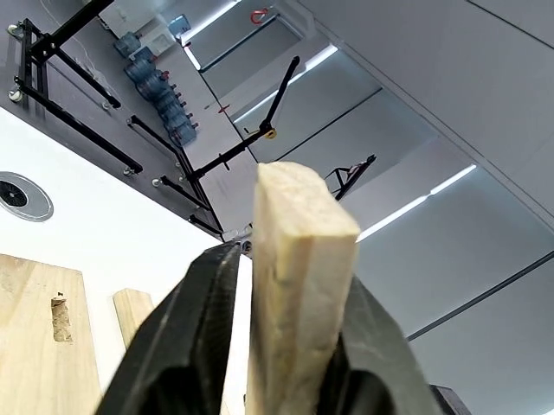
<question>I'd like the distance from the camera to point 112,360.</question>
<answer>The range from the camera to point 112,360 is 25.0 cm.</answer>
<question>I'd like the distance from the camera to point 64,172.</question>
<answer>The range from the camera to point 64,172 is 34.4 cm.</answer>
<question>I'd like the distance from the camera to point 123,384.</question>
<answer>The range from the camera to point 123,384 is 4.9 cm.</answer>
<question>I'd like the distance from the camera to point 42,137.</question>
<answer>The range from the camera to point 42,137 is 34.1 cm.</answer>
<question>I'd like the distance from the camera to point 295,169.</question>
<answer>The range from the camera to point 295,169 is 8.0 cm.</answer>
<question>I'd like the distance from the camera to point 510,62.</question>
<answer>The range from the camera to point 510,62 is 167.0 cm.</answer>
